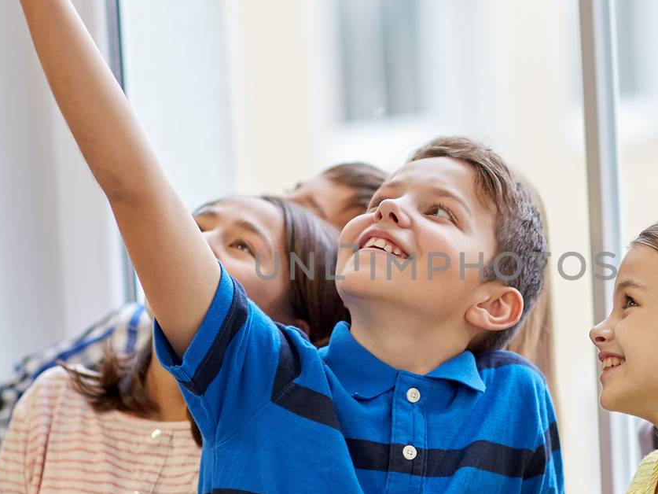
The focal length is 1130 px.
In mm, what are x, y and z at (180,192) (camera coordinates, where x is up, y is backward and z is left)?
(82, -1739, 223)

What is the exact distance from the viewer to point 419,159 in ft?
3.57

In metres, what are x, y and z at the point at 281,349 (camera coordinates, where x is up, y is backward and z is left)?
(-0.09, -0.97, 0.04)

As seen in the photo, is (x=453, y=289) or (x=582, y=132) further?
(x=582, y=132)

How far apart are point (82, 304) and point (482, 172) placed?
2.68ft

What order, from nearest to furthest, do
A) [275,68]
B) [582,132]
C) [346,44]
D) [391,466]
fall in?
[391,466] → [582,132] → [275,68] → [346,44]

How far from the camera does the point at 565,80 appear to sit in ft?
18.7

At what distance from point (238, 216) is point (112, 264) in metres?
0.50

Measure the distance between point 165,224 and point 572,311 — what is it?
9.88ft

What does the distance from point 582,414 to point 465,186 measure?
2.13 metres

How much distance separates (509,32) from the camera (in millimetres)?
5826

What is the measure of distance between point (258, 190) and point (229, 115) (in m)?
2.92

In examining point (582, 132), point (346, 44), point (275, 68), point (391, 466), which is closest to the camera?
point (391, 466)

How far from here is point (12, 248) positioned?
160 cm

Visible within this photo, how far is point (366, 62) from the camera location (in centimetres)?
617

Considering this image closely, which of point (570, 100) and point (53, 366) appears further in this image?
point (570, 100)

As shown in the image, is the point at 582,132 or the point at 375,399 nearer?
the point at 375,399

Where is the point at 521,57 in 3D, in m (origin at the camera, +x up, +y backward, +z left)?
(0.97, -5.72, -0.98)

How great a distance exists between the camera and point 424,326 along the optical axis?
1015 mm

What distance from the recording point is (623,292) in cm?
92

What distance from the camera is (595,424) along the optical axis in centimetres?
133

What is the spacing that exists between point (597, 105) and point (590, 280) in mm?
201

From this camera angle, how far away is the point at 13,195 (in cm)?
160
